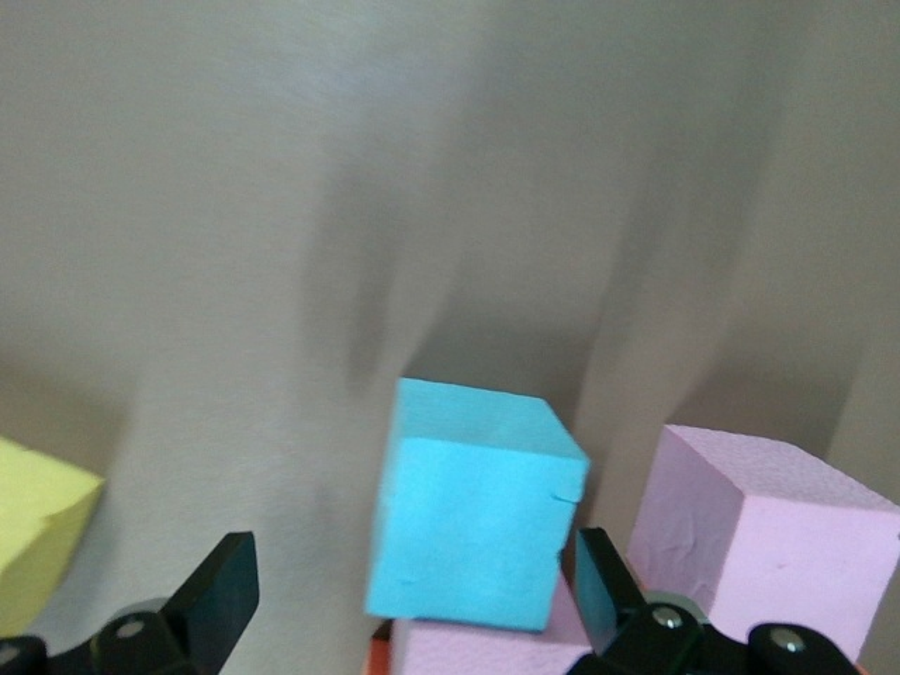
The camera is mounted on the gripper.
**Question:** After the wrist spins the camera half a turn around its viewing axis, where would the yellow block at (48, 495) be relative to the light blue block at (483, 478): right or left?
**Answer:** right

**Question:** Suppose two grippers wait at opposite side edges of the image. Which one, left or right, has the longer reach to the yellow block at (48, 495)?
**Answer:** right

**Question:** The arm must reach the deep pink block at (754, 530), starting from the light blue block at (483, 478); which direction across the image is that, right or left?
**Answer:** right

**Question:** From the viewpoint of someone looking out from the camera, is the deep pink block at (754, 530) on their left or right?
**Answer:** right

